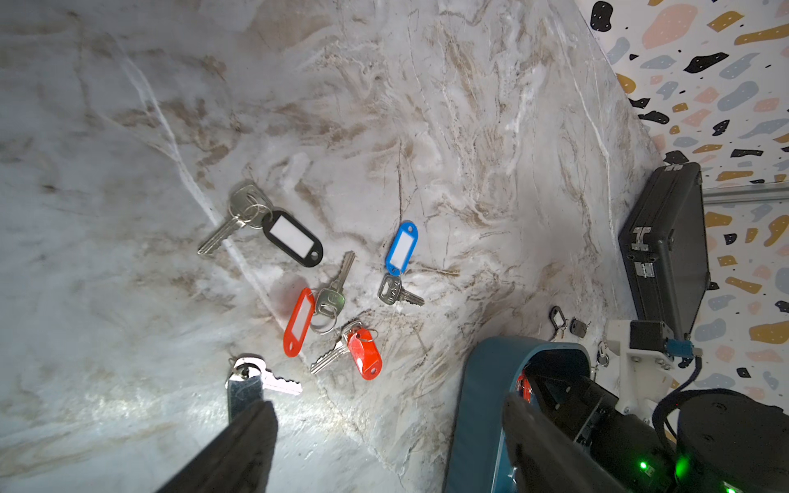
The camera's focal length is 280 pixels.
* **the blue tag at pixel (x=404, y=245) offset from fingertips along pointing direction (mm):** 164
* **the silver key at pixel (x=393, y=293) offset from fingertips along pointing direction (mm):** 147
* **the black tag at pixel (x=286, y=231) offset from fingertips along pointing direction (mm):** 119
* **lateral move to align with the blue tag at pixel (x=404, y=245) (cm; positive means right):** +1.2
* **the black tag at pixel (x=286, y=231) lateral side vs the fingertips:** left
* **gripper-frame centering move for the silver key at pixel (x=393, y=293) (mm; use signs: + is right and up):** [+2, -53]
